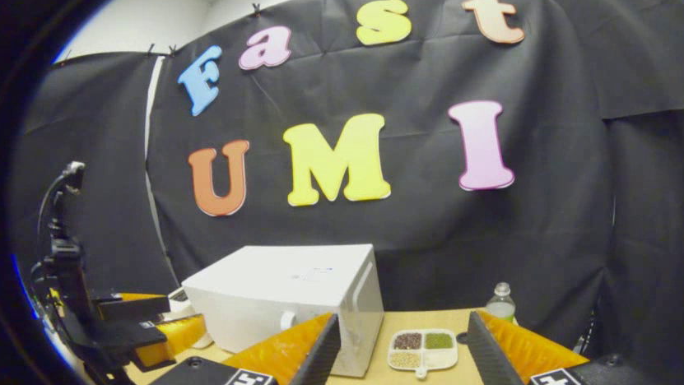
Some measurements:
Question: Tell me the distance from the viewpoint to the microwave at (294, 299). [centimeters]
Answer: 41.9 cm.

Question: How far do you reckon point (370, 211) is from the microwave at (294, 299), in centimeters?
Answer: 46.3 cm.

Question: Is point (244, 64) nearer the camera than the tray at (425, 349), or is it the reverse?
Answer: The tray at (425, 349).

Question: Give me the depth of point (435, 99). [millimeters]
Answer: 727 mm.

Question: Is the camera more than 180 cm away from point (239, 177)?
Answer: No.

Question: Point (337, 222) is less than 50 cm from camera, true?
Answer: No.

